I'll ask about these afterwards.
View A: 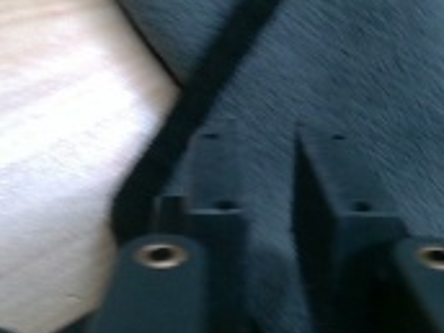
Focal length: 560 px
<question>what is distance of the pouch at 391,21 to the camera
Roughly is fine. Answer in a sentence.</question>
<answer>Relative to the camera, the pouch at 391,21 sits at a depth of 0.15 m.</answer>
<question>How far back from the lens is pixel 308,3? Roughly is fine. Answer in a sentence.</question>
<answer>Along the camera's viewing axis, pixel 308,3 is 0.15 m out.</answer>
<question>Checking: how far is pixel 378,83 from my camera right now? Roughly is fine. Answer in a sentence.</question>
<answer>Pixel 378,83 is at a depth of 0.14 m.</answer>
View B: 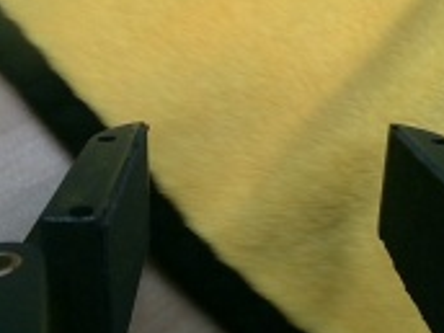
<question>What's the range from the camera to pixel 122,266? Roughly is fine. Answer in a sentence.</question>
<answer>Pixel 122,266 is at a depth of 0.08 m.</answer>
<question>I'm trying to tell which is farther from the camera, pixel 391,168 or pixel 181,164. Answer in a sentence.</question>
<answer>Comparing how far pixel 391,168 and pixel 181,164 are from the camera, the farther is pixel 181,164.</answer>
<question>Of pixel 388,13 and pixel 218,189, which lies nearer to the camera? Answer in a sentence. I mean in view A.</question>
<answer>Measured from the camera, the closer of pixel 388,13 and pixel 218,189 is pixel 218,189.</answer>
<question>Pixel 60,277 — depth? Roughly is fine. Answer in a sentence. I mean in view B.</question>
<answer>The image puts pixel 60,277 at a depth of 0.07 m.</answer>
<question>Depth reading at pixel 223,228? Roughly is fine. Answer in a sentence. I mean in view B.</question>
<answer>Pixel 223,228 lies at roughly 0.12 m from the camera.</answer>
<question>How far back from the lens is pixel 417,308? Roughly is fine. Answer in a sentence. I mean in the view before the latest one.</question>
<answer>Pixel 417,308 appears at a camera distance of 0.06 m.</answer>
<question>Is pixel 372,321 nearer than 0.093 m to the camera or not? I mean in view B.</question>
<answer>nope</answer>
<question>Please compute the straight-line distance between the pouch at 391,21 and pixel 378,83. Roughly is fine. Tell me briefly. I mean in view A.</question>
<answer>Straight-line distance, the pouch at 391,21 to pixel 378,83: 0.02 m.</answer>
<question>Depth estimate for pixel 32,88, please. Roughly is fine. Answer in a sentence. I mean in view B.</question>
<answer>In camera coordinates, pixel 32,88 has a depth of 0.13 m.</answer>
